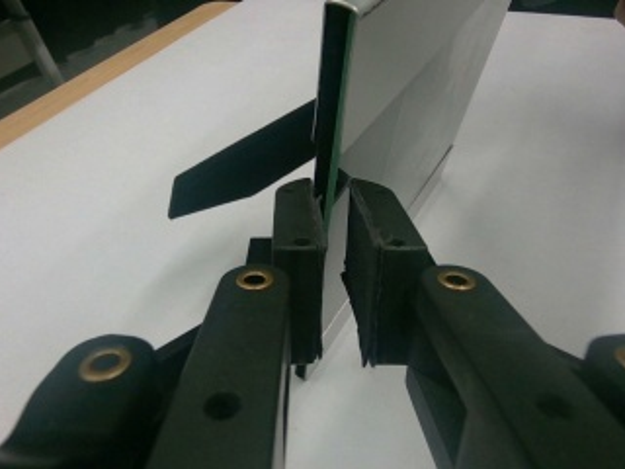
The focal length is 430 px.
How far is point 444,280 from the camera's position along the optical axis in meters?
0.076

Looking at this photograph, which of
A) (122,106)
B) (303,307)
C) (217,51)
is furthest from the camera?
(217,51)

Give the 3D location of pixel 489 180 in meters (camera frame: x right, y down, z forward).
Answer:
(0.111, -0.034, 0.268)

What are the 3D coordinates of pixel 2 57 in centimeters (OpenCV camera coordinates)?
(-122.0, -69.7, 163.4)

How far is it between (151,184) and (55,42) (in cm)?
196.3

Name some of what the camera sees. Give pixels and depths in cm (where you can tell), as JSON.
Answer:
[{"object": "panel", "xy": [418, 88]}, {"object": "black strip", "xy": [243, 167], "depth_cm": 19.6}]

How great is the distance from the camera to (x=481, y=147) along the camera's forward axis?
0.292 metres

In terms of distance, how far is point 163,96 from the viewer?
0.388 m

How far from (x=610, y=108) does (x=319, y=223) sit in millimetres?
324

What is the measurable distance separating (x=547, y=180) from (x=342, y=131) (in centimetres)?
21.9

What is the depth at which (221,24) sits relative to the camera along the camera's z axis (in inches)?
20.16

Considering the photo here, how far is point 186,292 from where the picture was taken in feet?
0.743

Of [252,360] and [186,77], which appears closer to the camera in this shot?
[252,360]

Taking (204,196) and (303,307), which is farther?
(204,196)

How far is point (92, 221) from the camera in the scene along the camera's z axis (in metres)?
0.273

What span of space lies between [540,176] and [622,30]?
0.260 m

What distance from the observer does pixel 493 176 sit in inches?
10.66

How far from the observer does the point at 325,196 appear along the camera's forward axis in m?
0.103
